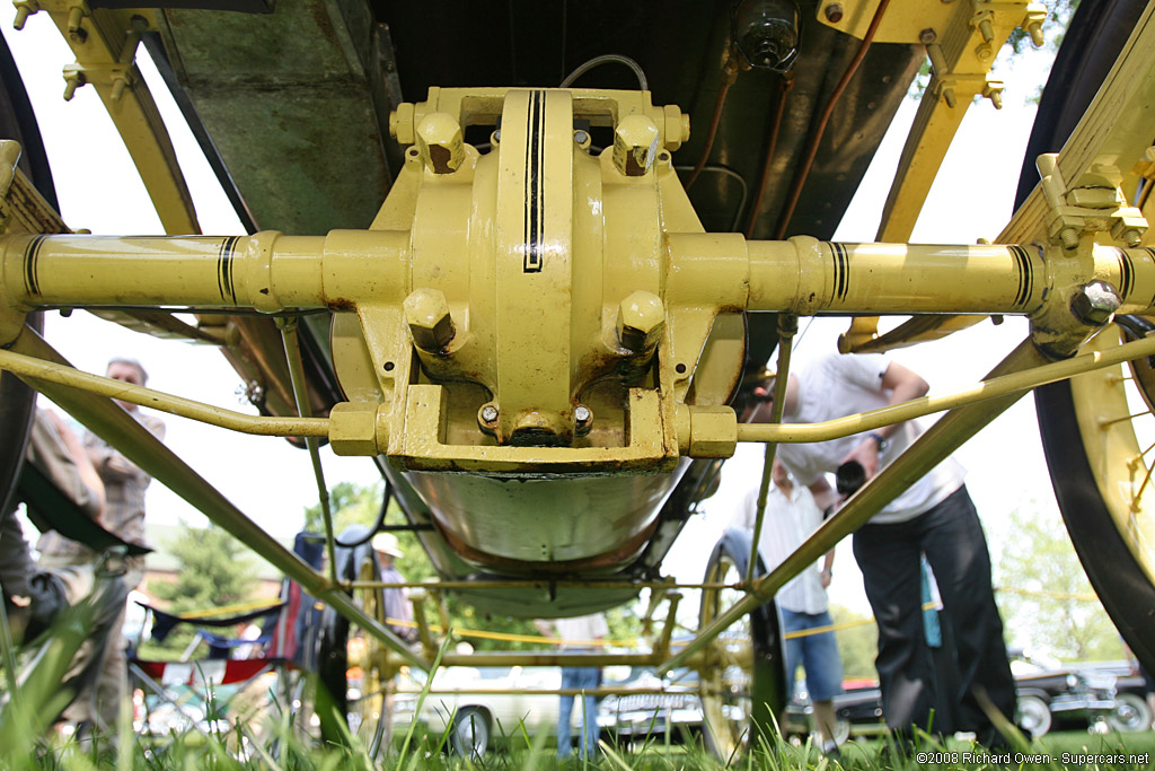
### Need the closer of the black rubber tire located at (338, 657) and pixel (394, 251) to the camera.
pixel (394, 251)

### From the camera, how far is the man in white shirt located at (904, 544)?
roughly 379.1cm

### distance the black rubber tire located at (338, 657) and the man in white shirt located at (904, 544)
roughly 213.8cm

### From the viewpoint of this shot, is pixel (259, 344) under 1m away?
no

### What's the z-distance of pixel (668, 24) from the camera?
roughly 221.9cm

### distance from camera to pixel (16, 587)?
roughly 353.3cm

